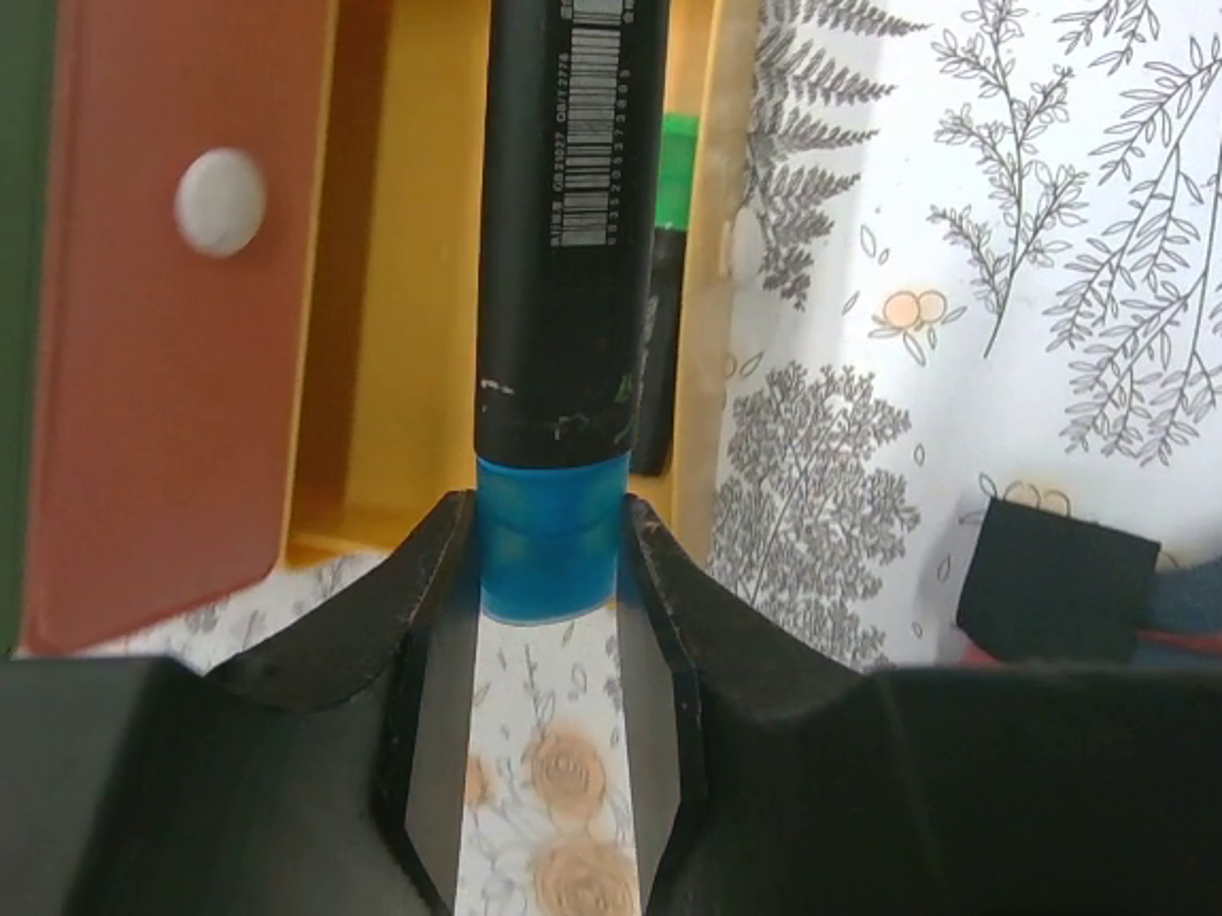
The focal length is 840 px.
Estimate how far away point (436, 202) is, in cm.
28.0
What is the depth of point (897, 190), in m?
0.234
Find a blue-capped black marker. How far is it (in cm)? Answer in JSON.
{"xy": [579, 11], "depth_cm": 10.6}
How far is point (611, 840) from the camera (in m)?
0.273
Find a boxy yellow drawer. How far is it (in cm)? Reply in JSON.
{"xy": [385, 421], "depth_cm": 29.0}
